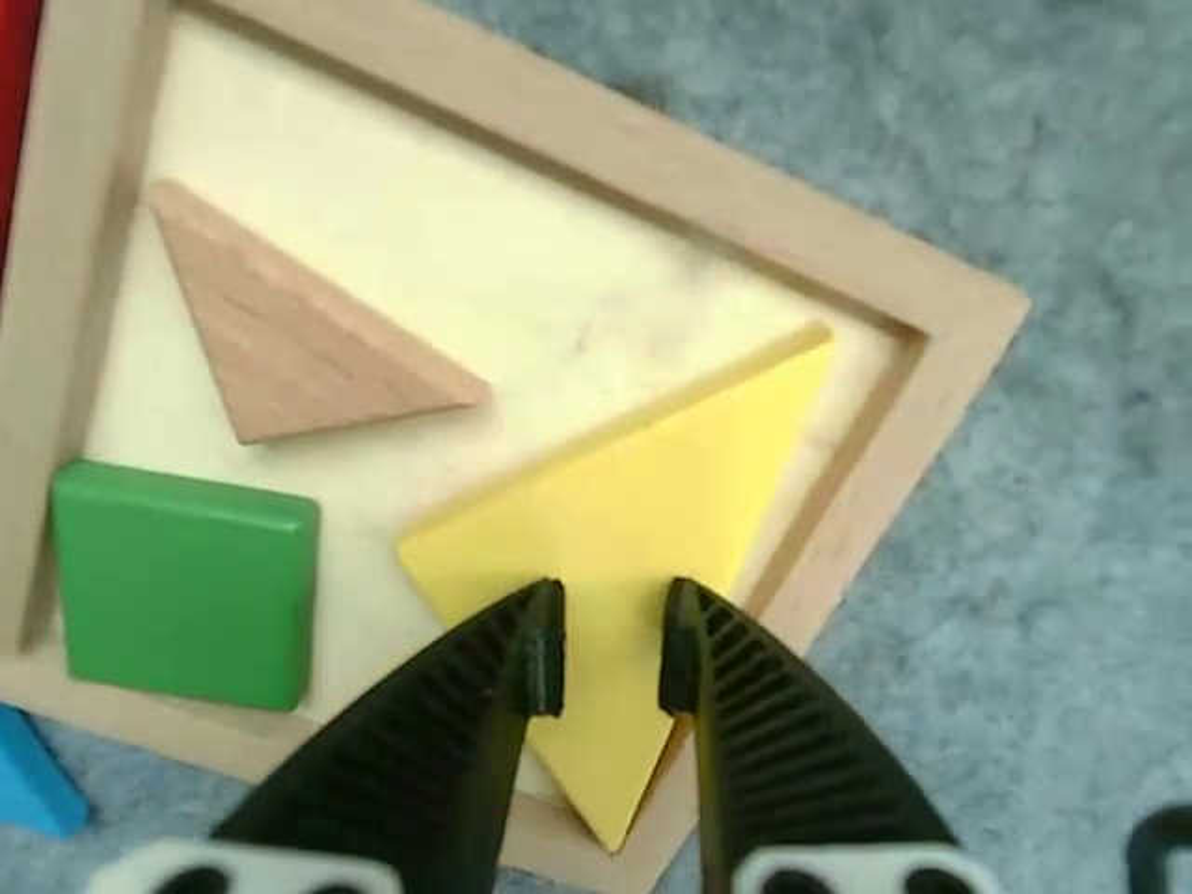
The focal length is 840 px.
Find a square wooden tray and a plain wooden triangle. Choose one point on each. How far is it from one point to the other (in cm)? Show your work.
Square wooden tray: pixel (481, 88), depth ≈ 9.8 cm
Plain wooden triangle: pixel (304, 358), depth ≈ 11.1 cm
Offset across the image ≈ 3.9 cm
Depth offset = 11.1 - 9.8 = 1.3 cm
Distance = sqrt(offset across the image^2 + depth offset^2) = sqrt(3.9^2 + 1.3^2) = 4.1 cm
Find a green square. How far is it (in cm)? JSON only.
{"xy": [183, 572], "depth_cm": 12.3}
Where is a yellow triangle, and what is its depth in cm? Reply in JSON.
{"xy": [660, 498], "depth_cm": 12.0}
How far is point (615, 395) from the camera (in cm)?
12.0
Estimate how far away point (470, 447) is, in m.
0.12
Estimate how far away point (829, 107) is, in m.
0.11
